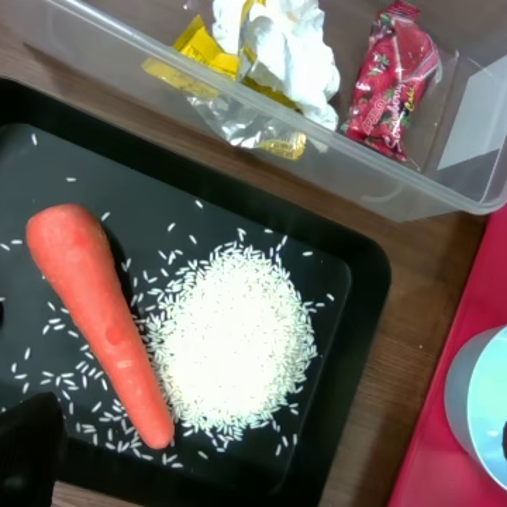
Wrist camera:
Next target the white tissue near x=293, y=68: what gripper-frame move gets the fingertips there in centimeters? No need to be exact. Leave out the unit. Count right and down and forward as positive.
(0, -5, 24)
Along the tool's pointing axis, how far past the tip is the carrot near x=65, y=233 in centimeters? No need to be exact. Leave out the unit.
15
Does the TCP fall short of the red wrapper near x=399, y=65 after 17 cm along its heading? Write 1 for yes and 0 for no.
1
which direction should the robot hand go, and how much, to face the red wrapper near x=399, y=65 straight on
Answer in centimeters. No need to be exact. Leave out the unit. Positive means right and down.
(8, -5)
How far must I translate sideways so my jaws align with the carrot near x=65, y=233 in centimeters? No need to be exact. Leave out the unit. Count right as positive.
-12
